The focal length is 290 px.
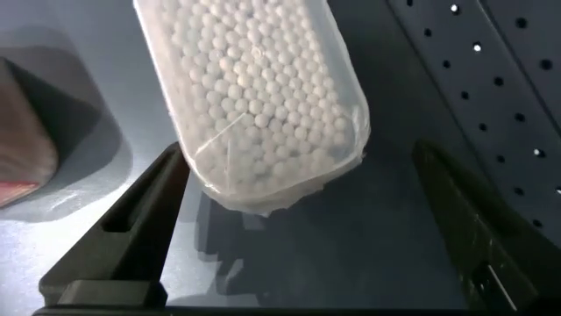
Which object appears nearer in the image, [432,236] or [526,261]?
[526,261]

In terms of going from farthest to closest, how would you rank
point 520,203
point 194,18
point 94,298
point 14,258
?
1. point 520,203
2. point 14,258
3. point 194,18
4. point 94,298

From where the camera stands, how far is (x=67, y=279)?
0.07 m

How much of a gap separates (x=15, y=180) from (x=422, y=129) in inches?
8.63

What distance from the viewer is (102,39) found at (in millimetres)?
172

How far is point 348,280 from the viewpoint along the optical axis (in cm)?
15.3

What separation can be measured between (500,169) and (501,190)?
0.01m

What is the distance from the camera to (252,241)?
147mm

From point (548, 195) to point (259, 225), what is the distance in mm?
165

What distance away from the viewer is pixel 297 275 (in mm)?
148

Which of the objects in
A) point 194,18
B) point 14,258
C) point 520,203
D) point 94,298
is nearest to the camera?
point 94,298

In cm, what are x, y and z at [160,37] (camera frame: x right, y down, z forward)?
(-4.1, -4.2, 10.0)

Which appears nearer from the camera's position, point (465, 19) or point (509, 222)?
point (509, 222)

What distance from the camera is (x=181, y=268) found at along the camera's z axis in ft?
0.47

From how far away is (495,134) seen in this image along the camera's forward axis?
17.3cm

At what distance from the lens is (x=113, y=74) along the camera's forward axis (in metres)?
0.17

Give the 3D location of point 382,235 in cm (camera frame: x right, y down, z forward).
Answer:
(5.8, 4.4, 16.0)

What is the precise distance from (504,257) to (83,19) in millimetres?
228

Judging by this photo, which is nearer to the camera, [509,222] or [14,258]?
[509,222]

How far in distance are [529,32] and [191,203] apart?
184mm

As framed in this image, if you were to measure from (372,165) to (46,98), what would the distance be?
7.57 inches

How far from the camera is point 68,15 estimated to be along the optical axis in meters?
0.17

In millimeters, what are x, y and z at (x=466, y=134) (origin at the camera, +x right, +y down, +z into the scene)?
(125, -15, 190)
